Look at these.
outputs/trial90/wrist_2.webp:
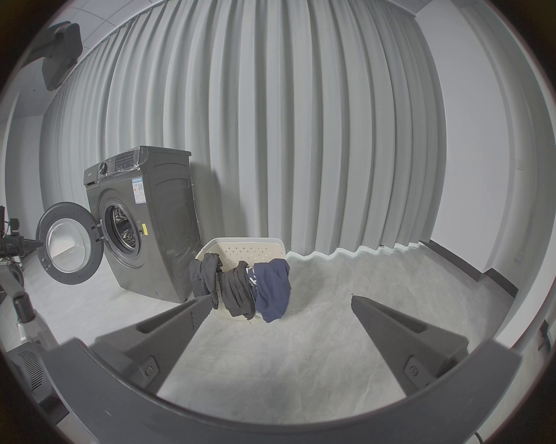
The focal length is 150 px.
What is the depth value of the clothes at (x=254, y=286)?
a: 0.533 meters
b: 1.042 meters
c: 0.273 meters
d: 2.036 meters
a
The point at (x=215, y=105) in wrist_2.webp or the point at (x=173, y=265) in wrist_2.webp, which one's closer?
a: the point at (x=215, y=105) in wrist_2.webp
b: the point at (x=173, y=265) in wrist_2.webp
b
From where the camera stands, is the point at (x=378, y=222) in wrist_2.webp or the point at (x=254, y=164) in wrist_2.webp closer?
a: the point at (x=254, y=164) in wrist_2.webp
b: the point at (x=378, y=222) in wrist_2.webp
a
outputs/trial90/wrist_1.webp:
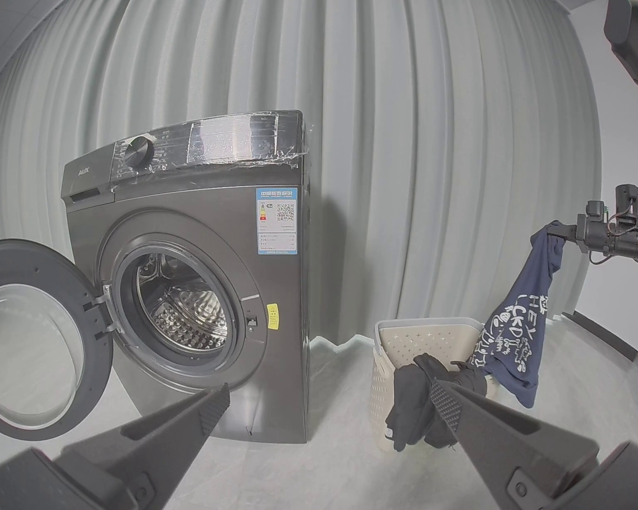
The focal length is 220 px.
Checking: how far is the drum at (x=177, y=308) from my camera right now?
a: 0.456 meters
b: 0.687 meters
b
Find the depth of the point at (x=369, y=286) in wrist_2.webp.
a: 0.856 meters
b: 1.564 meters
a
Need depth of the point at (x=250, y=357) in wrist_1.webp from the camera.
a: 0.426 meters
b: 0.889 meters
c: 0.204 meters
a
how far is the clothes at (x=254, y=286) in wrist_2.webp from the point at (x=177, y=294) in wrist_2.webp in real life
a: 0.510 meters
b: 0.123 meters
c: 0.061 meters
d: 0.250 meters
a
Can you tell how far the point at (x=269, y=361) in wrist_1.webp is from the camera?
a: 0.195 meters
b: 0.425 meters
b
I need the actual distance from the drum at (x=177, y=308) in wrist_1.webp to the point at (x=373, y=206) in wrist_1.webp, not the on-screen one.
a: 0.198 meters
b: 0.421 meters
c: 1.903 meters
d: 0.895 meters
d
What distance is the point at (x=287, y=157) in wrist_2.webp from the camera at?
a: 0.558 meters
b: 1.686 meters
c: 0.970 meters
c
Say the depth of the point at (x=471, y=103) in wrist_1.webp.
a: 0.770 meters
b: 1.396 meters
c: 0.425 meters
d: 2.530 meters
a
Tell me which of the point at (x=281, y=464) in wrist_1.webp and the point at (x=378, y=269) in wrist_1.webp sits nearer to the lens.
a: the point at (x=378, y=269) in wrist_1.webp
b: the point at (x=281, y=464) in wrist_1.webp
b
